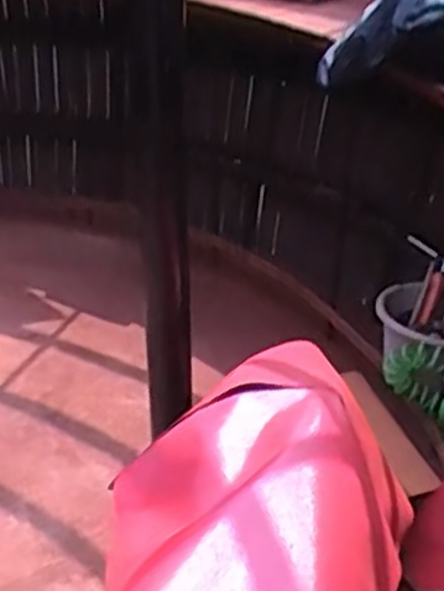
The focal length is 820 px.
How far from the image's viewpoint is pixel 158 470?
115.4 centimetres

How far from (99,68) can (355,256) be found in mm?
1053

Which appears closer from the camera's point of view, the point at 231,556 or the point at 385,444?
the point at 231,556

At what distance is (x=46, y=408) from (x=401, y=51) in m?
1.144

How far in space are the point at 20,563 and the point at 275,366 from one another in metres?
0.732

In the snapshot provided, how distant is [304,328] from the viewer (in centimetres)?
219.2

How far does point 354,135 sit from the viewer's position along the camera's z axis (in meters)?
1.909

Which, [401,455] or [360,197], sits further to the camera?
[360,197]

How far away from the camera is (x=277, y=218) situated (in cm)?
250.7

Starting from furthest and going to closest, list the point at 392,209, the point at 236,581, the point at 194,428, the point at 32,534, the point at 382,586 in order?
the point at 392,209
the point at 32,534
the point at 194,428
the point at 382,586
the point at 236,581

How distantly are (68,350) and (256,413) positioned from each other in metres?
1.257

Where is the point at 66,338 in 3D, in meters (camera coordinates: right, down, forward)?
(-0.443, 0.122, 2.338)

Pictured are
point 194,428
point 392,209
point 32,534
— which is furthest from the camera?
point 392,209

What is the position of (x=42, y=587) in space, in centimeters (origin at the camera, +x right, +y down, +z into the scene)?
(-35.9, 58.5, 163.6)

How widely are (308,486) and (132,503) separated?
0.954 feet

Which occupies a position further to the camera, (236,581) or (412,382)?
(412,382)

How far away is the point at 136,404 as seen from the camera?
1.996 m

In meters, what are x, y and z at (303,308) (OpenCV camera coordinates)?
(0.220, 0.035, 2.212)

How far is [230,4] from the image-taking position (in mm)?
2110

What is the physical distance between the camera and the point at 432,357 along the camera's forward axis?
5.752 feet

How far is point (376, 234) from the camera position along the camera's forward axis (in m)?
2.162

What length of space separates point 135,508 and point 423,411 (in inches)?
34.91

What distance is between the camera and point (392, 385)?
71.38 inches
